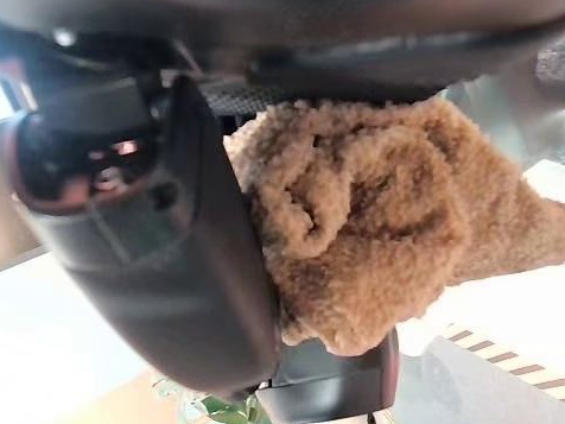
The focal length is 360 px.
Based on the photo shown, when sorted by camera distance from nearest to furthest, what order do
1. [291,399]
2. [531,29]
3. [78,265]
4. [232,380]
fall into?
[531,29] < [78,265] < [232,380] < [291,399]

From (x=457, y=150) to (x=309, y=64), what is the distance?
5.4cm

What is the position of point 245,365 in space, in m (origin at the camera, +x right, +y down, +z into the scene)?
(-0.009, 0.036, 0.083)

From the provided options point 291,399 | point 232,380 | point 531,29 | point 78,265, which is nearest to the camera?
point 531,29

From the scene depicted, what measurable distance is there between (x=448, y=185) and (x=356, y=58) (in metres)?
0.051

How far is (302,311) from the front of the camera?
92mm

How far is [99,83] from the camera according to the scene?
52mm

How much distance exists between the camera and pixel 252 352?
0.082 metres

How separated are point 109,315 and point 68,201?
0.027 m

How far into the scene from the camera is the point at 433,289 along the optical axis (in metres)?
0.088

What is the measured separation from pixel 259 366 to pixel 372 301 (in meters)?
0.031

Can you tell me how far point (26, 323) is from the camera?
1130 millimetres

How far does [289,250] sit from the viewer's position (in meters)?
0.081

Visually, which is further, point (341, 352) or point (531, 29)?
point (341, 352)

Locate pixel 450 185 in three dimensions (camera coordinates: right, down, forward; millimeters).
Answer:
(40, -6, 86)

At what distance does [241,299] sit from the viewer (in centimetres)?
7.6

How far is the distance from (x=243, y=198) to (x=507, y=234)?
0.078 meters

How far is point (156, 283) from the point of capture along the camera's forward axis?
0.213ft

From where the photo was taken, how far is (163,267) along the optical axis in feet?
0.207

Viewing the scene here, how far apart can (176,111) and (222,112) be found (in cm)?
6.0

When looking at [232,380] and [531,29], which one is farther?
[232,380]

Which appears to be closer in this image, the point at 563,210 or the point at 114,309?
the point at 114,309

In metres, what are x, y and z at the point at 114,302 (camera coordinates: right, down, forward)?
(-0.032, 0.017, 0.067)
